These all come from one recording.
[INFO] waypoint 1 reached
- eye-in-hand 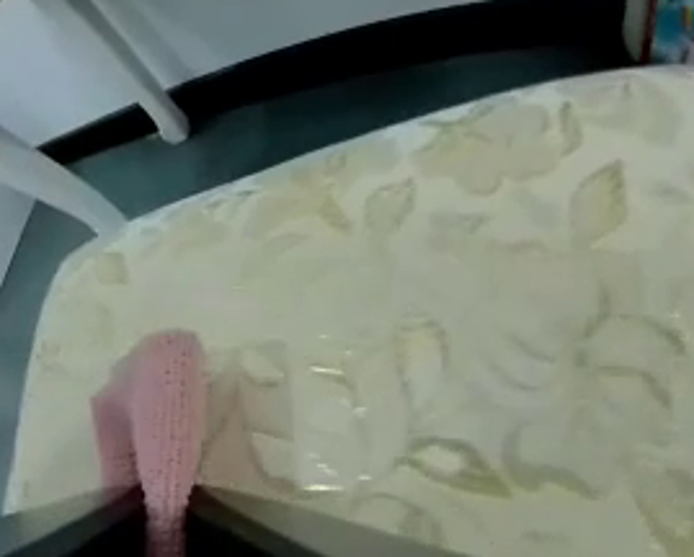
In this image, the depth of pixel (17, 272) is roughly eighty-one centimetres.
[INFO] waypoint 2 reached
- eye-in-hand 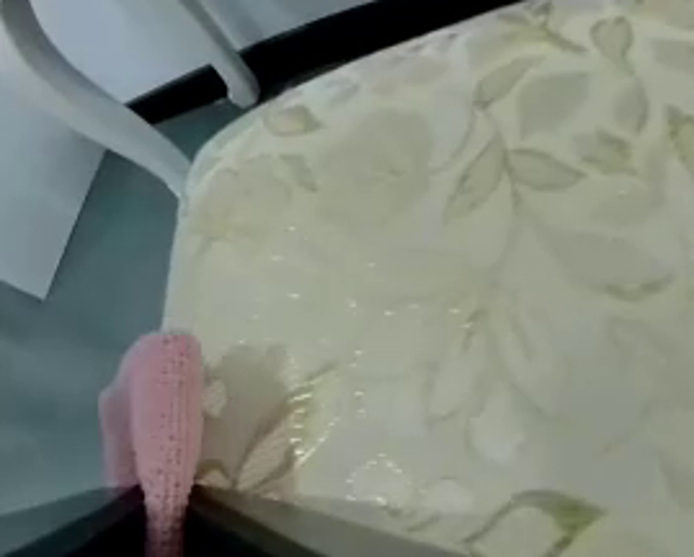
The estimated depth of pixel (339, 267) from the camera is eleven centimetres.
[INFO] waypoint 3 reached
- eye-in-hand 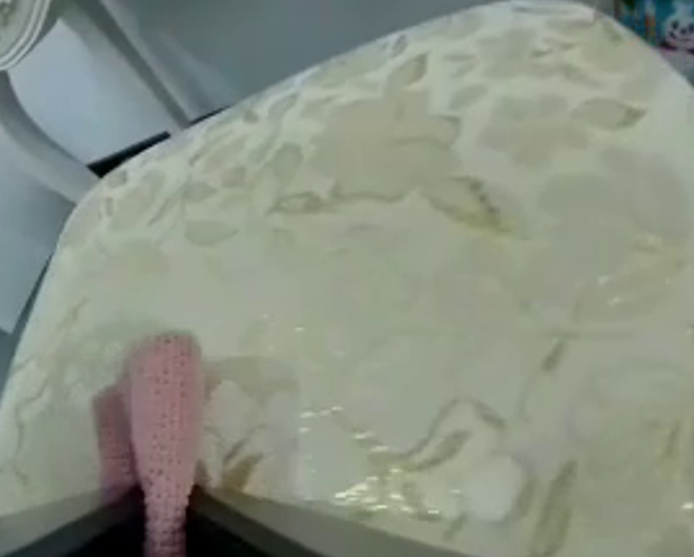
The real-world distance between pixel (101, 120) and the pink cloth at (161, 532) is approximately one hundred fourteen centimetres.
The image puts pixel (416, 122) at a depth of fifteen centimetres.
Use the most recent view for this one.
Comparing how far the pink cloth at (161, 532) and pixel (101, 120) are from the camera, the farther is pixel (101, 120).
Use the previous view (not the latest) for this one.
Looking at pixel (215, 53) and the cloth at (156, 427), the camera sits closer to the cloth at (156, 427).
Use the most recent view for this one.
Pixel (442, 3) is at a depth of sixty-nine centimetres.
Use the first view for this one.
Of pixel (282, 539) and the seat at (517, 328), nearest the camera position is pixel (282, 539).
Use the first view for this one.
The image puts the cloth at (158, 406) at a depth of nine centimetres.
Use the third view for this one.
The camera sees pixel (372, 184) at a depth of fourteen centimetres.
